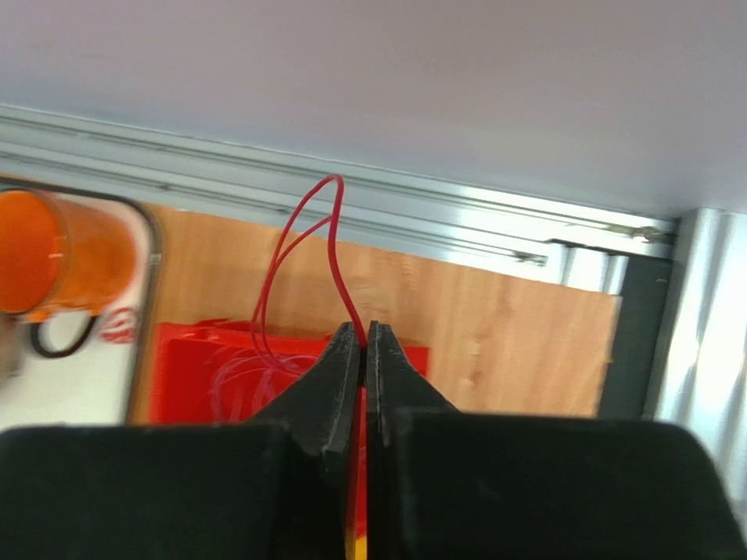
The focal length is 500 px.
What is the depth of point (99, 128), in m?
0.487
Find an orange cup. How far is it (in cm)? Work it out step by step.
Position in the image: (73, 271)
Edge pixels: (2, 312), (84, 206)
Size in pixels = √((84 - 2)² + (312 - 206)²) = 134 px
Real size ≈ 9.3 cm
Distance = focal length × real size / size in pixels = 500 × 9.3 / 134 = 34.7 cm
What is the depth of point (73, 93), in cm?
40.4
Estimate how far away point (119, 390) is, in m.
0.420
